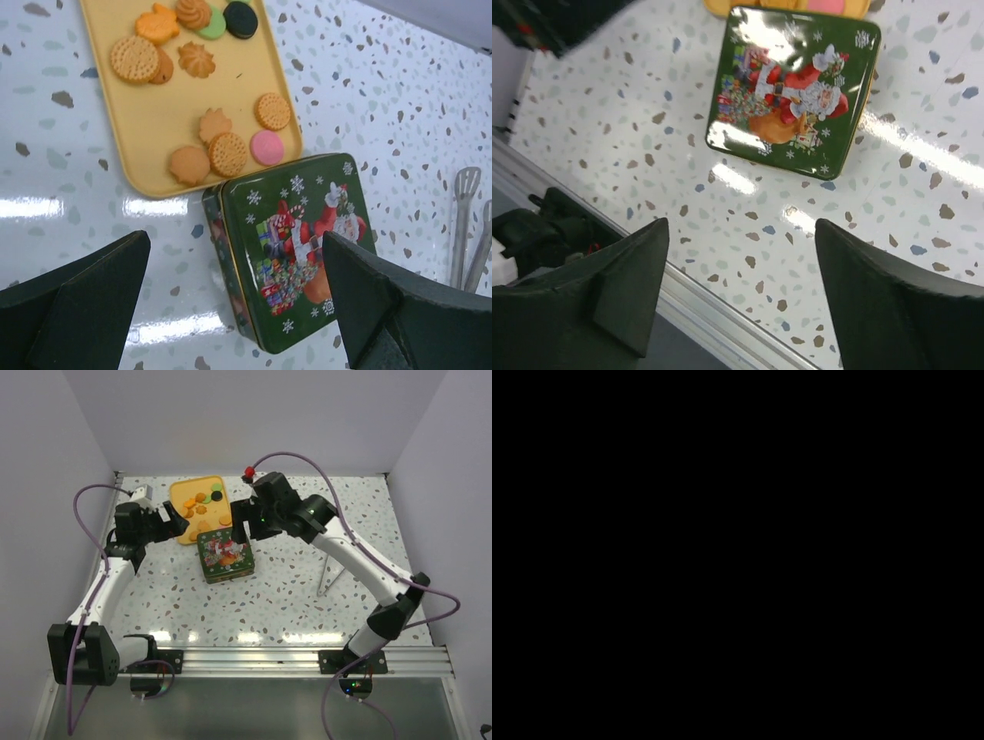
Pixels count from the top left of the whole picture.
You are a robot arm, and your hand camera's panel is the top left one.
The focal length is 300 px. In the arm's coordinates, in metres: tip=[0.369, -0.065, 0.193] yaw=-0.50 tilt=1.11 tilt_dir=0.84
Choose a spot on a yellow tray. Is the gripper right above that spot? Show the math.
Yellow tray: pixel (154, 115)
Going straight down, the gripper lands at: (166, 246)
Error right in the image ≈ -0.024 m
Error up in the image ≈ 0.133 m
Image right, in the arm's axes = (cos(yaw), sin(yaw)) = (cos(-0.50), sin(-0.50)) = (0.878, -0.479)
Image up, in the arm's axes = (-sin(yaw), cos(yaw)) = (0.479, 0.878)
Move = error right × image right + error up × image up = -0.024 × (0.878, -0.479) + 0.133 × (0.479, 0.878) = (0.043, 0.128) m
New position = tip + move = (0.369, -0.065) + (0.043, 0.128) = (0.412, 0.063) m
Length of the move = √(0.043² + 0.128²) = 0.135 m
Lined up (within 0.02 m)? 0.135 ≥ 0.02, so no
